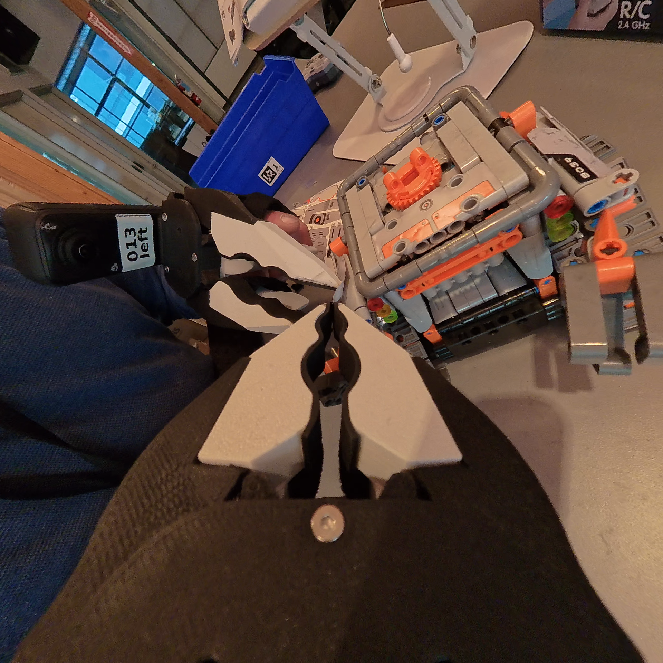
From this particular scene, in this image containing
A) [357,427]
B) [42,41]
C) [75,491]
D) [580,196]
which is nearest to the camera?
[357,427]

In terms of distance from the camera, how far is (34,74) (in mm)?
4055

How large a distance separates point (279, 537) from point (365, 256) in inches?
4.81

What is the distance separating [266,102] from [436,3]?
0.892 ft

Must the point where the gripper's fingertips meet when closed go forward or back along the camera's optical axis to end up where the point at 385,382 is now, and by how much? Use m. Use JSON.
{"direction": "back", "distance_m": 0.068}

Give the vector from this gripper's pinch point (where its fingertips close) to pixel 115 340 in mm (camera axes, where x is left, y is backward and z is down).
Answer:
(227, -140, 24)

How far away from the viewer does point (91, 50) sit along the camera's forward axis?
439.9cm

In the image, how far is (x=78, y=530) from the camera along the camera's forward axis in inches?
8.37

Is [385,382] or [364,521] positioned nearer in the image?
[364,521]

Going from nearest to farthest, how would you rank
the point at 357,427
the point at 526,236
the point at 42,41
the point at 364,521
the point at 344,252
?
1. the point at 364,521
2. the point at 357,427
3. the point at 526,236
4. the point at 344,252
5. the point at 42,41

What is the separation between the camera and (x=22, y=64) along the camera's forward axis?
3.94 metres

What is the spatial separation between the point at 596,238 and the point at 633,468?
0.12 meters

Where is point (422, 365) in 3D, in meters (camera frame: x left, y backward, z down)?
(-0.030, -0.092, 0.011)

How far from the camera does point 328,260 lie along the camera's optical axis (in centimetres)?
34.3

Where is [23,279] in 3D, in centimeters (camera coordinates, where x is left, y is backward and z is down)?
(28.1, -25.4, -4.7)

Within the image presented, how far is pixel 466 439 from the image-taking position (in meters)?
0.07

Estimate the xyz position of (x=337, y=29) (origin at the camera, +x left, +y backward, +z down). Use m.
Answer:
(-0.014, -0.634, -0.689)

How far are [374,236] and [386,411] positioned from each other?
0.10 meters

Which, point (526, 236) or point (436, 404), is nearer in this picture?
point (436, 404)

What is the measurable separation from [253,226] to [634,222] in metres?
0.19

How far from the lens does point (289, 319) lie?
0.559 ft

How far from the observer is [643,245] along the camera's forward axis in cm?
12.4

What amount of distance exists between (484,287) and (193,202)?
19.7cm

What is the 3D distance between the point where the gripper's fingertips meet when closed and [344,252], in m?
0.04

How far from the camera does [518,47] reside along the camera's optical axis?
0.27m

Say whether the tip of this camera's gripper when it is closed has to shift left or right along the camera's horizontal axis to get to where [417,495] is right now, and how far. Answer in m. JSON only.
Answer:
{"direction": "right", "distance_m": 0.017}

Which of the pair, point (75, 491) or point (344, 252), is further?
point (75, 491)
